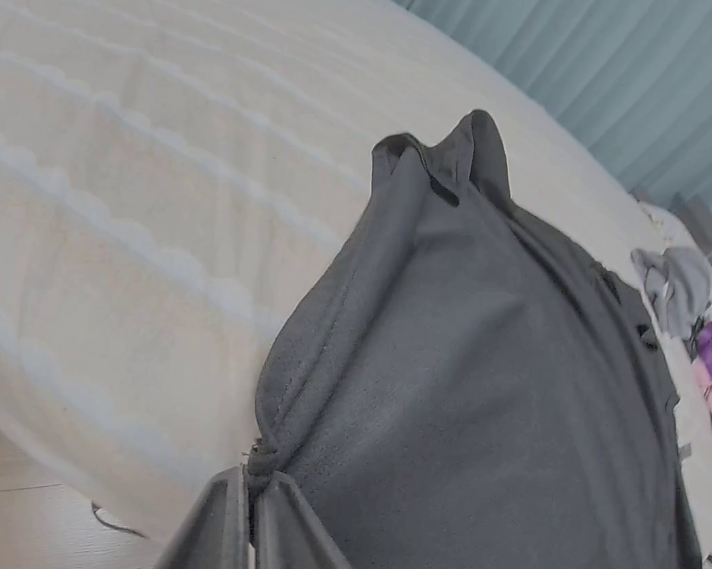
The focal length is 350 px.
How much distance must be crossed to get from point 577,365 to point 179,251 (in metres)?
0.308

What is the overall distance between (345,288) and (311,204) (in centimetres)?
6.9

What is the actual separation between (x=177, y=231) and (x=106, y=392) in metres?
0.087

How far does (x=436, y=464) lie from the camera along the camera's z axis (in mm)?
176

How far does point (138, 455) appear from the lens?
0.115 meters

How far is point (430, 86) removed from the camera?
1.716 ft

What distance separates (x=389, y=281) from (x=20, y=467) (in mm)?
532

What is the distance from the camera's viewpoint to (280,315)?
0.169 meters

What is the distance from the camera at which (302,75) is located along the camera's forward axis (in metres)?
0.329

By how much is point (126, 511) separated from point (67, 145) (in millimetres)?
213

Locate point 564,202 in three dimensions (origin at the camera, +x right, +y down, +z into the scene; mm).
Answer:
(338, -128, 548)

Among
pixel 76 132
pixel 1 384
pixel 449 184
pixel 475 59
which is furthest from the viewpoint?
pixel 475 59

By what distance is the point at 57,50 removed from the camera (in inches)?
7.26

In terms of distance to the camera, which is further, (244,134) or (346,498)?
(244,134)

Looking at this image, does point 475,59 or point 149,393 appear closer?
point 149,393

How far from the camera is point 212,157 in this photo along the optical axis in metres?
0.202

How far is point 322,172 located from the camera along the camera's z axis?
249 mm

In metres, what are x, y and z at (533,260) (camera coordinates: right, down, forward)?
(0.166, -0.022, 0.329)

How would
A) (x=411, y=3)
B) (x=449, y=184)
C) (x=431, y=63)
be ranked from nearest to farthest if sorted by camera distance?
(x=449, y=184)
(x=431, y=63)
(x=411, y=3)

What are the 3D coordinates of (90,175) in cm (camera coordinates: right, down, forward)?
(-13.8, -6.1, 14.9)

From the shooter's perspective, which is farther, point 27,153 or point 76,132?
point 76,132

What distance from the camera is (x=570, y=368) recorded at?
26.9 cm

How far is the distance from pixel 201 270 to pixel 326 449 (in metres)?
0.102
